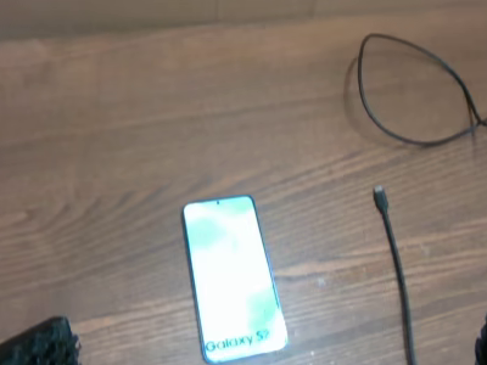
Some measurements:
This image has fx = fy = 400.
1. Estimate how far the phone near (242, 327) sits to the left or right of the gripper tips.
Left by 0.8in.
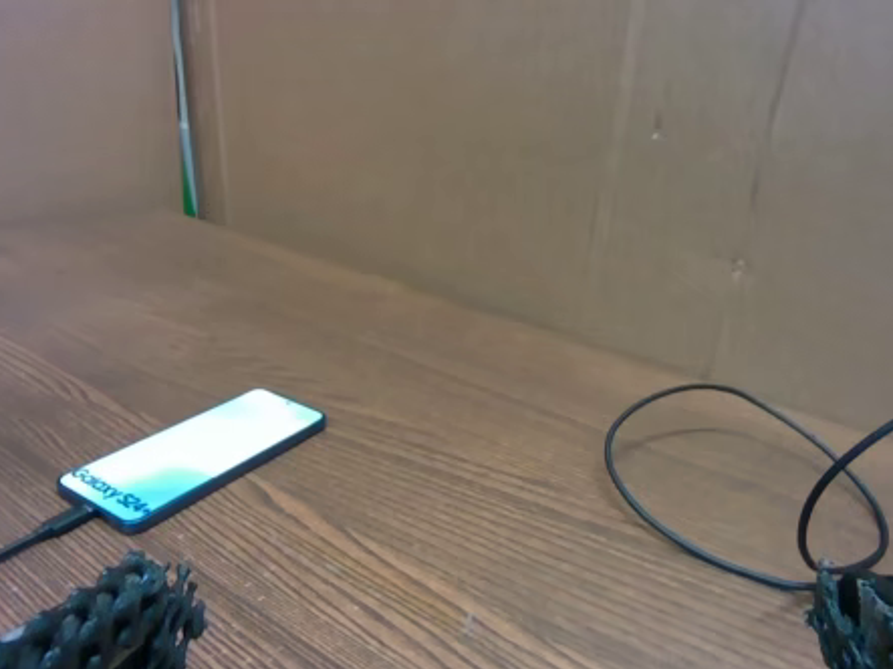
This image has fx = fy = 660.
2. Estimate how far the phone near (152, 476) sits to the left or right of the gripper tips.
Left by 8.9in.
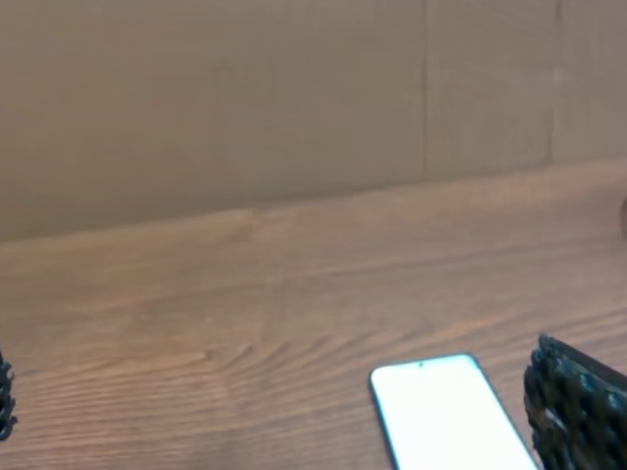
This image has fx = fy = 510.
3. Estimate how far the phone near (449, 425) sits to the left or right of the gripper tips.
Right by 4.8in.
